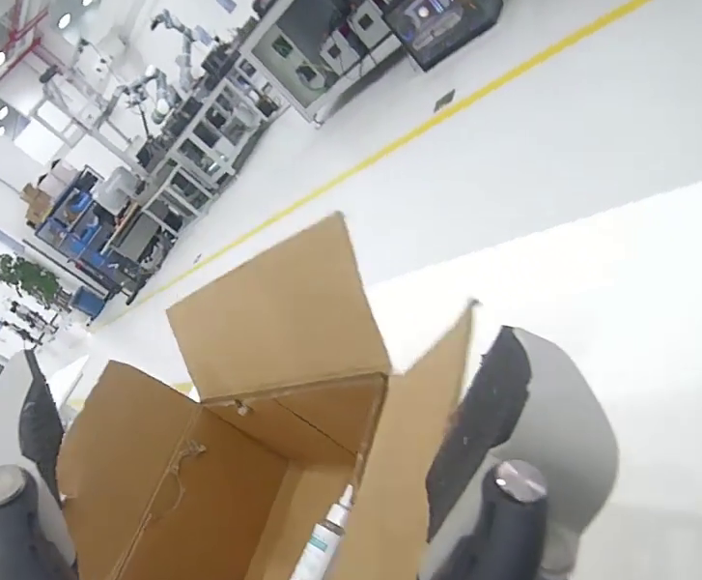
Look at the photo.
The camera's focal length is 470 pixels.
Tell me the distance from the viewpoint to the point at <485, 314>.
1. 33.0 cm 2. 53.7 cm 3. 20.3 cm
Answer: 2. 53.7 cm
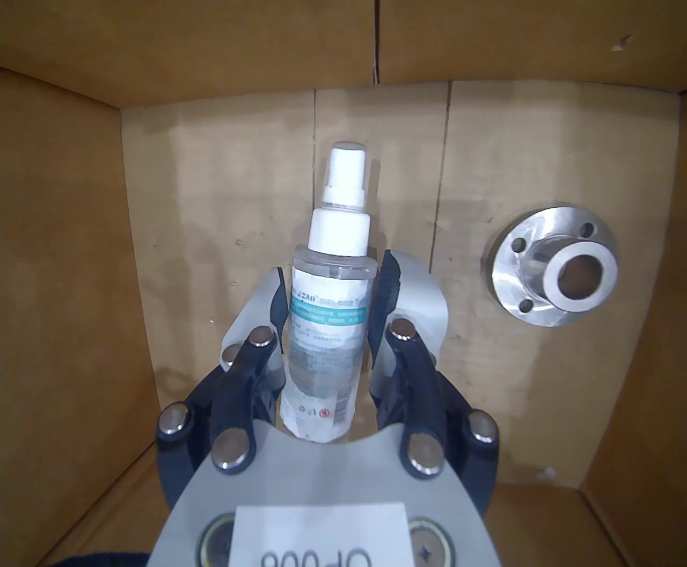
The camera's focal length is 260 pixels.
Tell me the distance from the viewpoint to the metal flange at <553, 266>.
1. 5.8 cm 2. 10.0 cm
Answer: 2. 10.0 cm
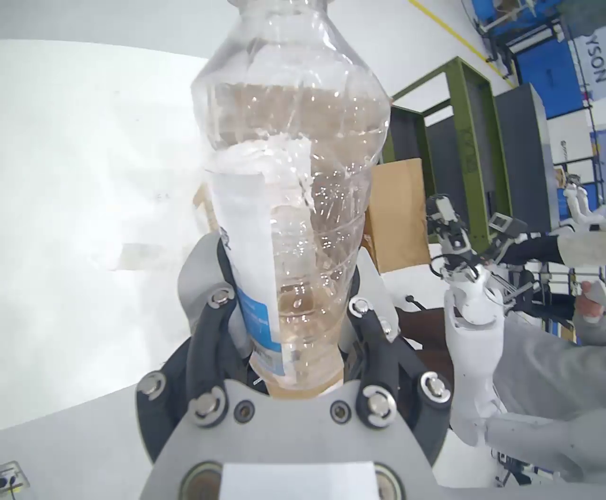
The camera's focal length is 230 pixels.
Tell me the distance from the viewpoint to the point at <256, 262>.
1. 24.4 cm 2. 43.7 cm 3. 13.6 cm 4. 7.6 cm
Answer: 4. 7.6 cm
